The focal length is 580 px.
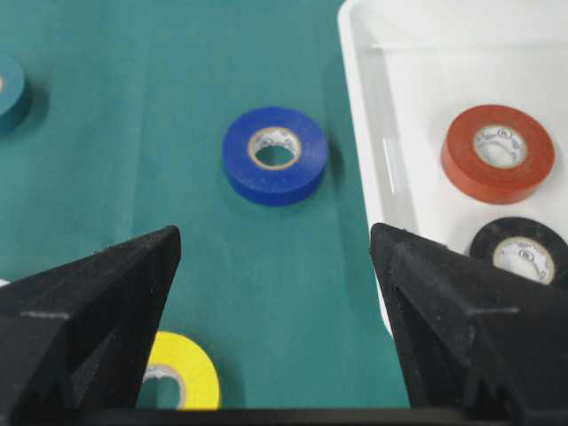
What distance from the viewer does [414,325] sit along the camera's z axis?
129 mm

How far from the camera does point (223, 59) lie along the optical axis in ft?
1.480

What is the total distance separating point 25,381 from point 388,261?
0.084 m

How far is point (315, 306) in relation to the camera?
35.6 cm

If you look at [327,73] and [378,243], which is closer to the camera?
[378,243]

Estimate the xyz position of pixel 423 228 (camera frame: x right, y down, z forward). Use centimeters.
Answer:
(9.5, 0.5, 38.1)

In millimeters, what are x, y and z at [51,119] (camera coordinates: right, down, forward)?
(-167, -75, 421)

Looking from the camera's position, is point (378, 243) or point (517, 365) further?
point (378, 243)

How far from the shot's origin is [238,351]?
13.46 inches

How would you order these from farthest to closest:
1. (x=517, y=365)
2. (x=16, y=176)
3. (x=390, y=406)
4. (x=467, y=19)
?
(x=467, y=19)
(x=16, y=176)
(x=390, y=406)
(x=517, y=365)

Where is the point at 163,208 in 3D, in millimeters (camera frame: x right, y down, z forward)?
(-78, -9, 388)

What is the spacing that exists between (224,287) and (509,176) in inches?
7.87

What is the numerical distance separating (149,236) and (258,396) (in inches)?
8.40

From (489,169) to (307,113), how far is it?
0.441 feet

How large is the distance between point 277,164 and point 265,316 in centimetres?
11.1

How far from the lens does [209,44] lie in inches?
18.04

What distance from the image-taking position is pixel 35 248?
0.372 meters

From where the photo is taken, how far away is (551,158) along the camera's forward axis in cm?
38.5

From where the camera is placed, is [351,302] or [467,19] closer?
[351,302]

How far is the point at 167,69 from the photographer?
1.460 ft

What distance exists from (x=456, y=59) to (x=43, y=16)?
13.18 inches

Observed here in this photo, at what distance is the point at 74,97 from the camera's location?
0.431 m

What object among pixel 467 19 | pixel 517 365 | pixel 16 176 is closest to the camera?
pixel 517 365
